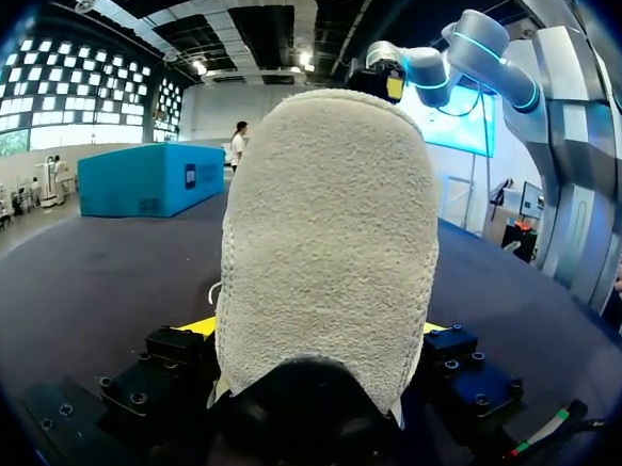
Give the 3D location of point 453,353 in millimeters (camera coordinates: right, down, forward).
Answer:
(59, 50, 70)

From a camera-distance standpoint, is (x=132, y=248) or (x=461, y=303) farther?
(x=132, y=248)

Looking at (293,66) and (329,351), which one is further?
(293,66)

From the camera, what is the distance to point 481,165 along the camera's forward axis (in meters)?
2.476

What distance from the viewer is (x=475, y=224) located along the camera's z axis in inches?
108.06

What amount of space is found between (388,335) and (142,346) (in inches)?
5.53

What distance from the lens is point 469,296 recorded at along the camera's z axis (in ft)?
0.597

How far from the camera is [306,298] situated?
0.066 metres

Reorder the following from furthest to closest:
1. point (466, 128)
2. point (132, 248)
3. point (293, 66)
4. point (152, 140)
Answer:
point (293, 66) → point (152, 140) → point (466, 128) → point (132, 248)

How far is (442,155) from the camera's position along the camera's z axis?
9.936ft

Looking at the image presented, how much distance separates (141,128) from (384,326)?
7257 mm

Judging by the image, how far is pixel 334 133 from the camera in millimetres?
66

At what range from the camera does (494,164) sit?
225.5 centimetres

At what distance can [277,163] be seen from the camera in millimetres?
69

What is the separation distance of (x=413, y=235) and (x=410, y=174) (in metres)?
0.020

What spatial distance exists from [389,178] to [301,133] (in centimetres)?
3.2

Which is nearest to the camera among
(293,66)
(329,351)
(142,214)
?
(329,351)

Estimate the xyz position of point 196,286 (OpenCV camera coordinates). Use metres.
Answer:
(-0.100, 0.047, 0.176)

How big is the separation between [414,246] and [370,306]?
24 mm

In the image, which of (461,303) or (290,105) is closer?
(290,105)

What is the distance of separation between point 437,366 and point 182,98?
8.319 m

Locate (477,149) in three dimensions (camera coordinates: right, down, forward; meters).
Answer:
(1.517, -0.757, 1.544)

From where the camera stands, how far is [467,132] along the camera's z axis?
1543mm
